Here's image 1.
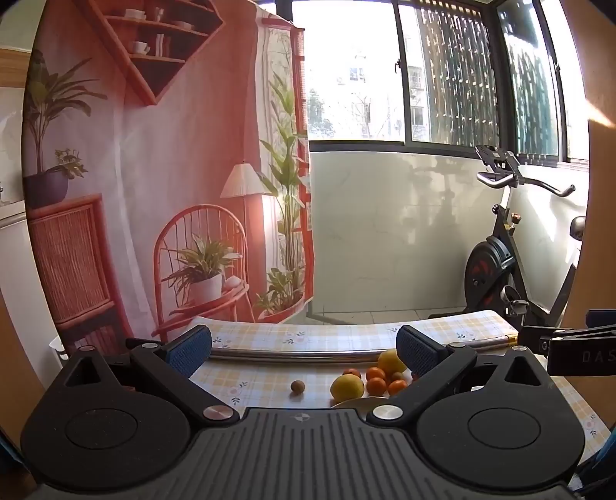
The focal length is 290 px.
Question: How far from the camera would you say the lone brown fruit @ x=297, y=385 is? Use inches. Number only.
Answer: 20.2

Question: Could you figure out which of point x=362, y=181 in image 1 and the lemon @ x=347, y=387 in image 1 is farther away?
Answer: point x=362, y=181 in image 1

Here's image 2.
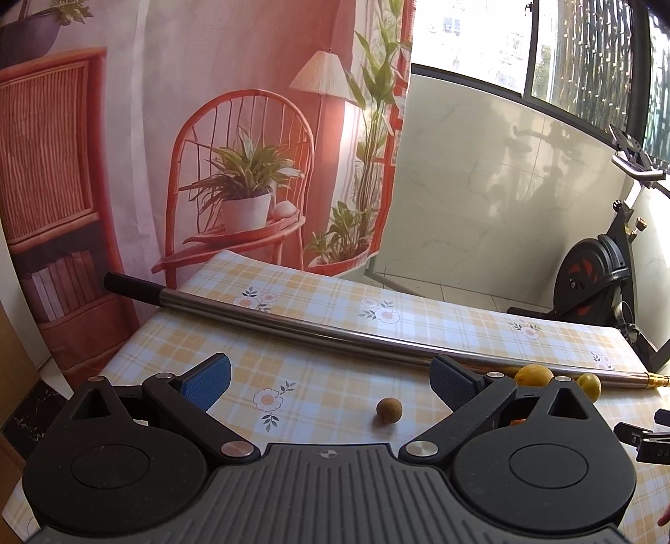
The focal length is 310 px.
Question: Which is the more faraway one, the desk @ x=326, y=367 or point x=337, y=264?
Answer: point x=337, y=264

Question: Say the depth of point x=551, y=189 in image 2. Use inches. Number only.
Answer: 46.7

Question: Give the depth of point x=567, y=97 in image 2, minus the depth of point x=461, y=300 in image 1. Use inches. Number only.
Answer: -25.6

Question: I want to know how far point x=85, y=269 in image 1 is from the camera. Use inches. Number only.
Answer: 22.4

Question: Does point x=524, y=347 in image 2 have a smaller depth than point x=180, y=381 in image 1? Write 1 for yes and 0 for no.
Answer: 0

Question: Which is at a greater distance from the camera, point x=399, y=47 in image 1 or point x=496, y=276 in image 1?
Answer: point x=399, y=47 in image 1

